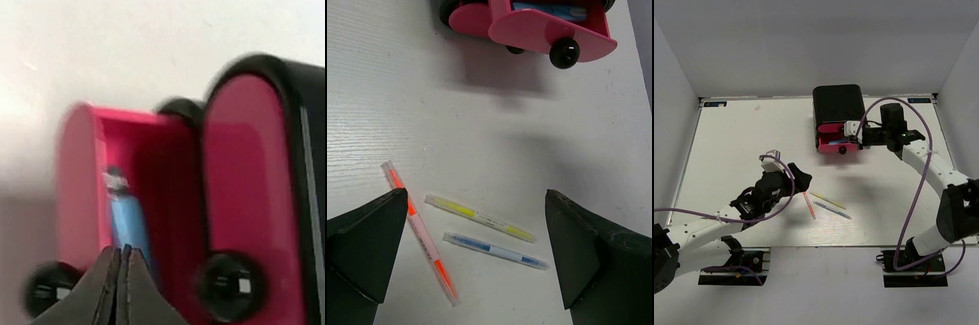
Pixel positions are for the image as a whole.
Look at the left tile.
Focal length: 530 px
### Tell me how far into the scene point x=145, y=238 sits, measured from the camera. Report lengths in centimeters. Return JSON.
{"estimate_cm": 27.5}

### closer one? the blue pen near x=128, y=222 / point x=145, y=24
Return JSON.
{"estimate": "blue pen near x=128, y=222"}

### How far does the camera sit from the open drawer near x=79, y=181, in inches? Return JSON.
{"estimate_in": 9.7}

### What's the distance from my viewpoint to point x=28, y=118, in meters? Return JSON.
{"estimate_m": 0.342}

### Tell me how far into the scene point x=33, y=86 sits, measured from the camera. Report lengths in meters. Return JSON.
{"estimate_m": 0.349}

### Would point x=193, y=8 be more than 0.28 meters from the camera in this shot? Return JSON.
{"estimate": true}

